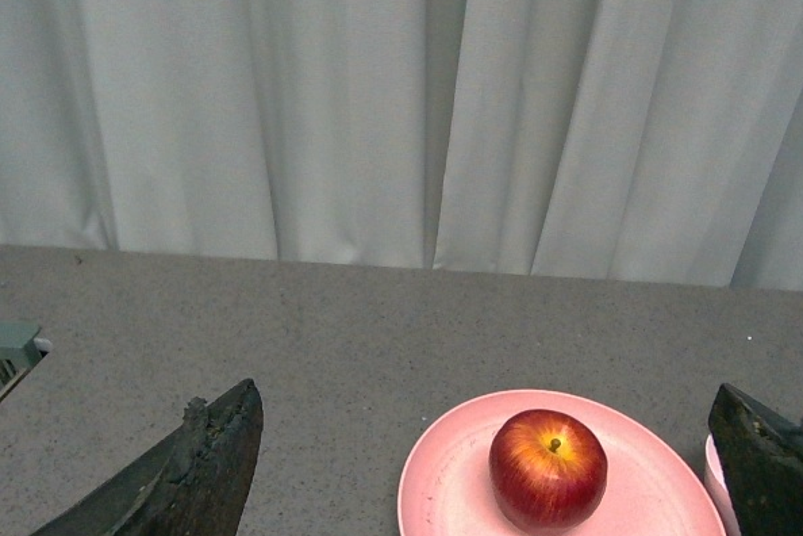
The apple at pixel [548, 459] is positioned to the gripper's right.
In my own camera frame, to point at the apple at pixel [548, 459] I have to go down.
